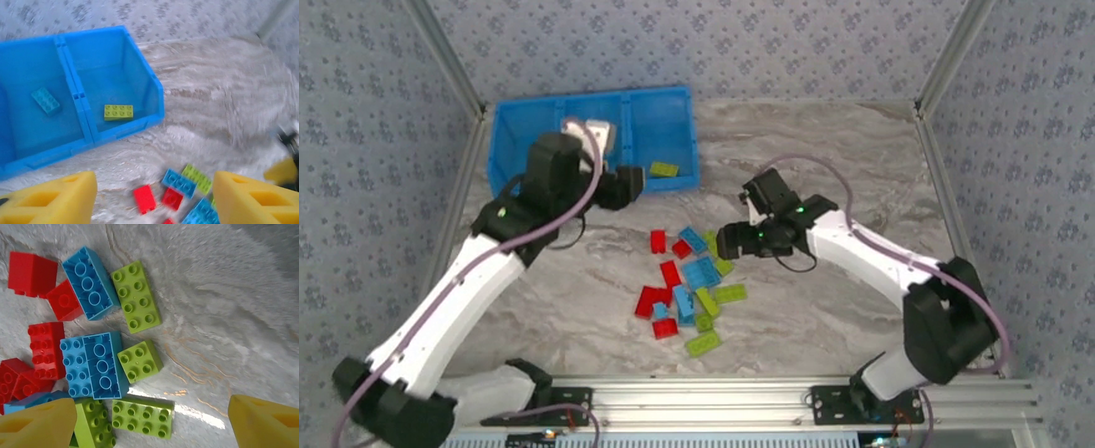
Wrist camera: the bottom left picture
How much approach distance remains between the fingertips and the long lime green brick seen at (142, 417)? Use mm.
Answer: 58
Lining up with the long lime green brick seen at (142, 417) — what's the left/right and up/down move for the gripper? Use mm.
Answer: left: 8 and down: 77
